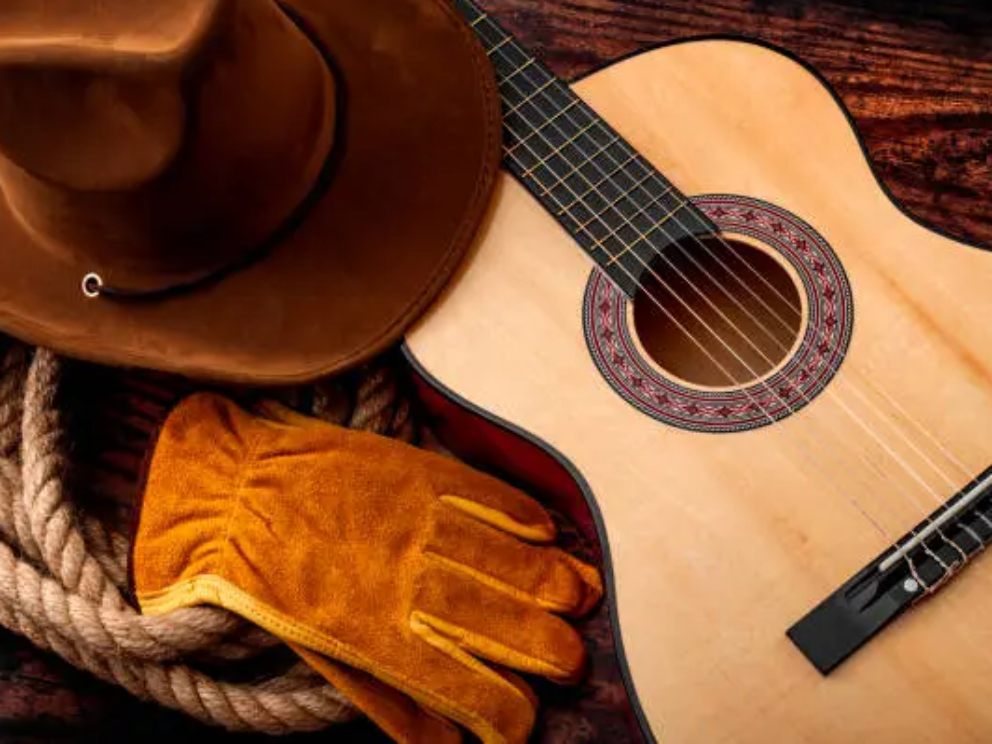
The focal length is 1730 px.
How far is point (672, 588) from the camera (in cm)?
82.7
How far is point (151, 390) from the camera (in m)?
0.967
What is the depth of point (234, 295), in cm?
87.5
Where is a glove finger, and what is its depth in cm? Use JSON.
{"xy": [496, 625], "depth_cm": 85.6}
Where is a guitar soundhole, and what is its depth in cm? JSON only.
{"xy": [726, 321], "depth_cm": 91.5}
